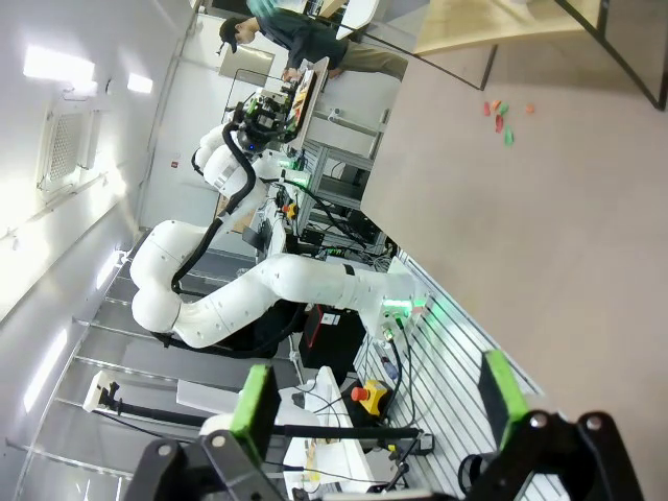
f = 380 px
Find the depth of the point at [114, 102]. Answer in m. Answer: 3.021 m
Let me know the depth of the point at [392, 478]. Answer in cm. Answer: 82.6 cm
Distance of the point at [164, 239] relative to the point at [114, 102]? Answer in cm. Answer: 310.6 cm
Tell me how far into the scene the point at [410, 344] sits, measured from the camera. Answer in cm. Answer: 92.1 cm
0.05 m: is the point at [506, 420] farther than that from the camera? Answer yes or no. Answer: Yes
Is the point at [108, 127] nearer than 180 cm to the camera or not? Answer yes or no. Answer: No
